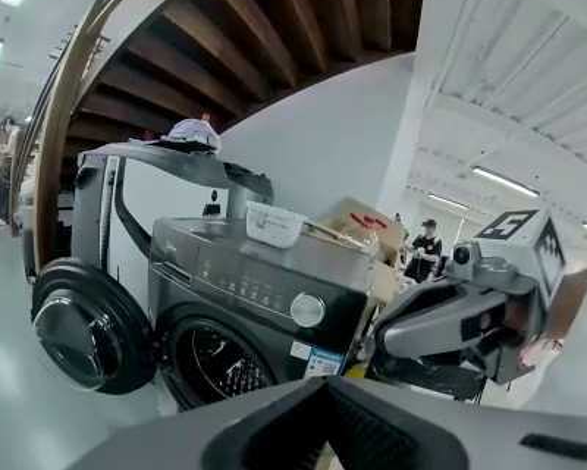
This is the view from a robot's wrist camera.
- In terms of distance from the camera, does the spot at pixel (x=214, y=97) exceed the spot at pixel (x=470, y=322)?
A) Yes
B) No
- A)
- In terms of distance from the camera, does the spot at pixel (x=168, y=244) exceed the spot at pixel (x=285, y=262)?
A) Yes
B) No
- A)
- In terms of distance from the camera, does the spot at pixel (x=465, y=357) exceed the spot at pixel (x=354, y=80)?
A) Yes
B) No
- B)
- I'd like the distance from the camera to the spot at pixel (x=184, y=384).
A) 59.0 centimetres
B) 27.1 centimetres
- A)
